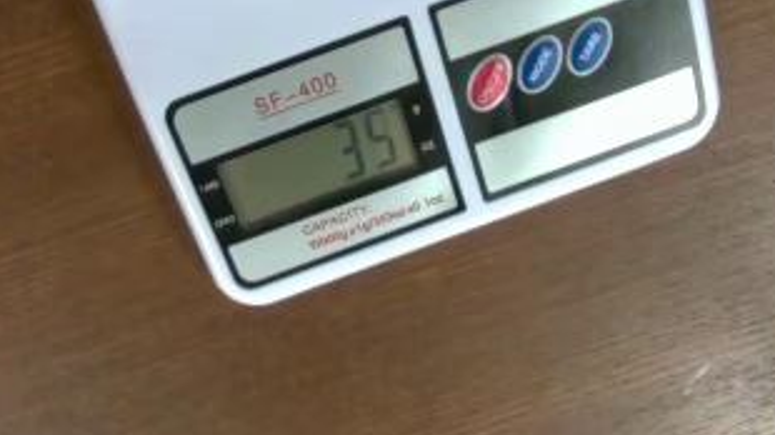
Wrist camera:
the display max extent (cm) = 5
